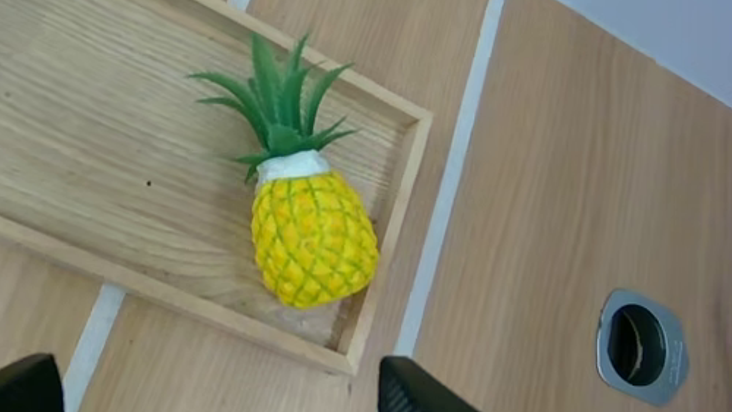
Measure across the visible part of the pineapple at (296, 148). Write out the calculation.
Real size ≈ 12.6 cm
Endpoints: (255, 33), (348, 293)
Apparent size = √((348 − 255)² + (293 − 33)²) = 276 px
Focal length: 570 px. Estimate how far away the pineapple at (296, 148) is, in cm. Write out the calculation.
Distance = focal length × real size ÷ apparent size = 570 × 12.6 ÷ 276 = 26.0 cm
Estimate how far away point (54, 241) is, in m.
0.26
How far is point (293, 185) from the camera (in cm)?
26.2
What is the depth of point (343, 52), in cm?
35.1
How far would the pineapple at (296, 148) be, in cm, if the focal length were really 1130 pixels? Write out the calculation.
Distance = focal length × real size ÷ apparent size = 1130 × 12.6 ÷ 276 = 51.6 cm
